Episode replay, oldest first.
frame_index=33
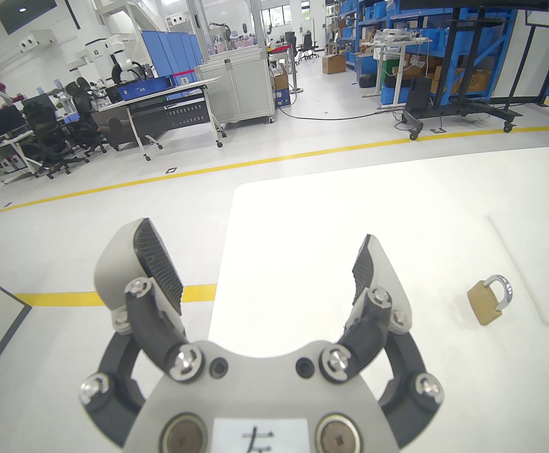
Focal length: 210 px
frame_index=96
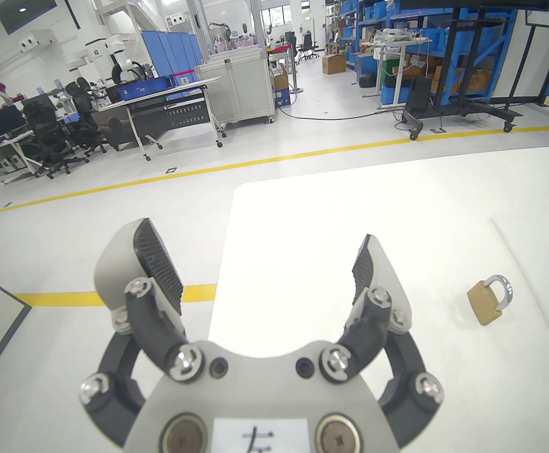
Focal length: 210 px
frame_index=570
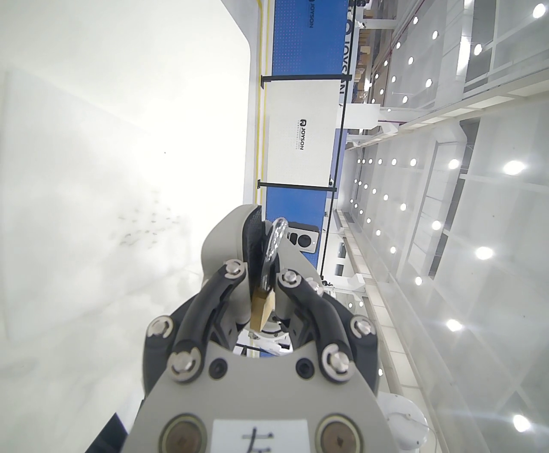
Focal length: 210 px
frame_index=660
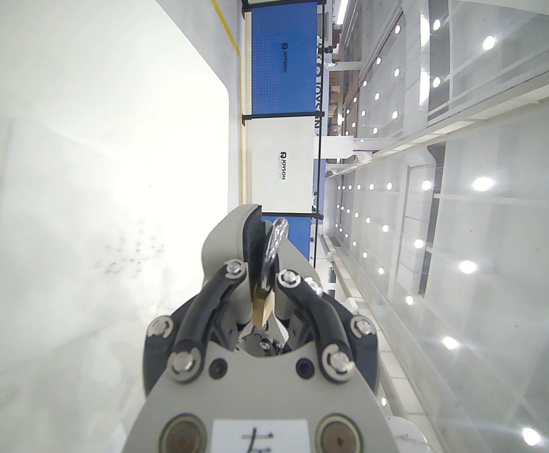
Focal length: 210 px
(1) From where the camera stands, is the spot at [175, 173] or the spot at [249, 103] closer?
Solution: the spot at [175, 173]
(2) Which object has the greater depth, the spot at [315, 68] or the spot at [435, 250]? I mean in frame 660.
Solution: the spot at [435, 250]
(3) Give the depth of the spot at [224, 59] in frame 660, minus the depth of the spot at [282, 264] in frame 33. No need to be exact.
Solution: 1.92 m
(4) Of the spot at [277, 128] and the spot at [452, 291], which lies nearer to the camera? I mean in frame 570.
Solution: the spot at [277, 128]
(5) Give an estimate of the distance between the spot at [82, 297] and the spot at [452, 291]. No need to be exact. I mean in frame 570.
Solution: approx. 7.99 m
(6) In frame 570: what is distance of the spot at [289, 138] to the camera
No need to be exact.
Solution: approx. 3.00 m
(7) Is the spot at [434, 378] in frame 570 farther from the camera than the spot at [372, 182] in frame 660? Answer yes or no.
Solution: no
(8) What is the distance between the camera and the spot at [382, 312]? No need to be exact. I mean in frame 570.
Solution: approx. 7.54 m
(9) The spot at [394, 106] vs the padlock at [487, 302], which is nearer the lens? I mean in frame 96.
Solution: the padlock at [487, 302]
